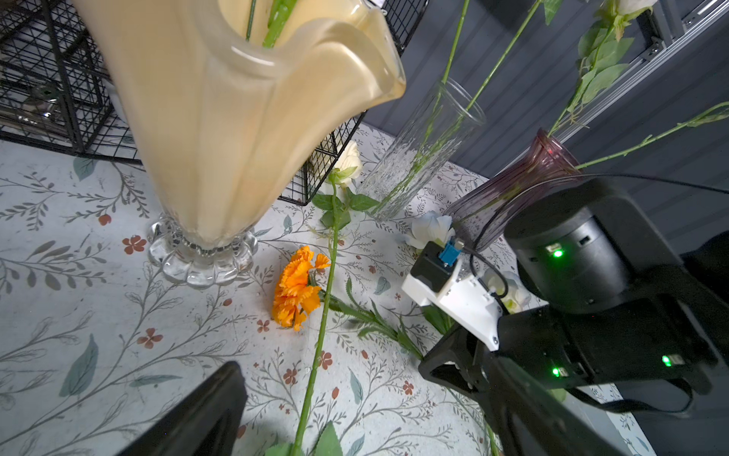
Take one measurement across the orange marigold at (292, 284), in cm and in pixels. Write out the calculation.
Real span ≈ 3.9 cm
Edge pixels: (278, 280), (318, 293)
Apparent span = √((318 − 278)² + (293 − 280)²) = 42 px
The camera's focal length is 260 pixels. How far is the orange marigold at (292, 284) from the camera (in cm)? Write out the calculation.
Depth = focal length × real span / apparent span = 260 × 3.9 / 42 = 24.1 cm
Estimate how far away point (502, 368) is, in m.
0.09
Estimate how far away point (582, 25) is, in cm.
51.3
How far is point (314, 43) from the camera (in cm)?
8.4
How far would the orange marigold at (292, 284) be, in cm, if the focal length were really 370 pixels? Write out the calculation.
Depth = focal length × real span / apparent span = 370 × 3.9 / 42 = 34.4 cm
